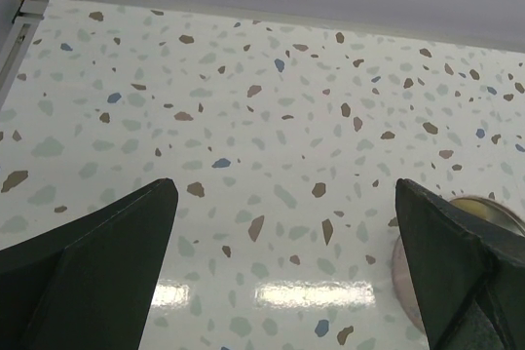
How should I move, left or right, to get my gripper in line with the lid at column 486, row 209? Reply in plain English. I'm going with right.
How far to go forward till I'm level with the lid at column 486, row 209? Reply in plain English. 11.4 cm in the pointing direction.
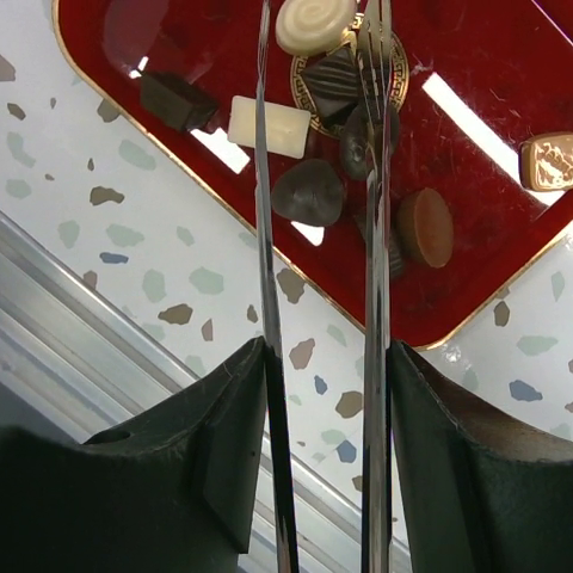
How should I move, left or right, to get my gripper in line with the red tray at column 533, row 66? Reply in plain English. I'm going with right.
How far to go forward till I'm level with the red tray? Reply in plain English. 13.1 cm in the pointing direction.
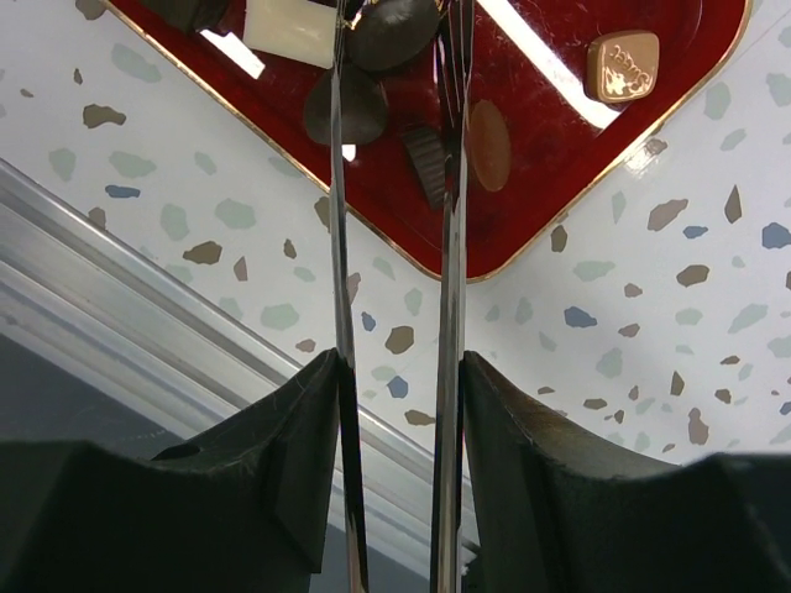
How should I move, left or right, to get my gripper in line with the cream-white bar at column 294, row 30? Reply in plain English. I'm going with left.
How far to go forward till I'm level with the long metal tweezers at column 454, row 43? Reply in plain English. 12.7 cm in the pointing direction.
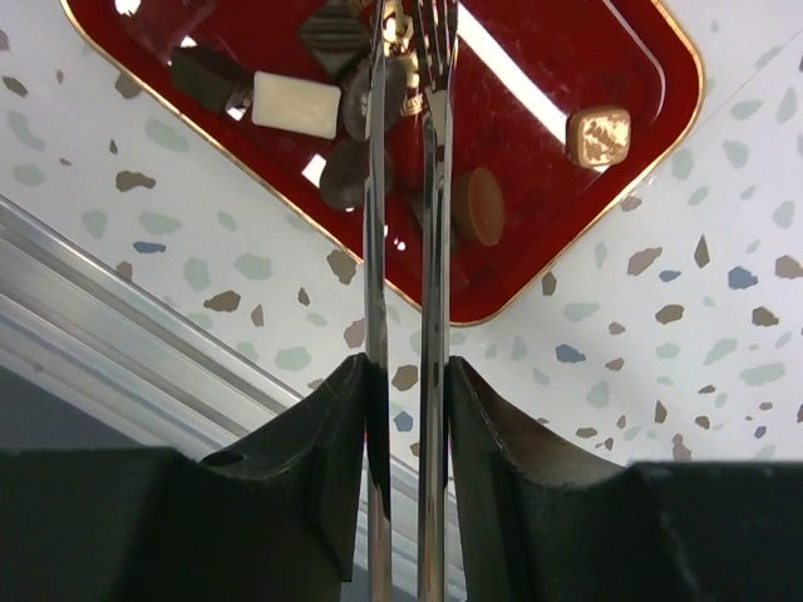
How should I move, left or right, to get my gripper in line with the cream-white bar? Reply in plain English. I'm going with left.
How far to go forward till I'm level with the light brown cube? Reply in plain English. 12.6 cm in the pointing direction.
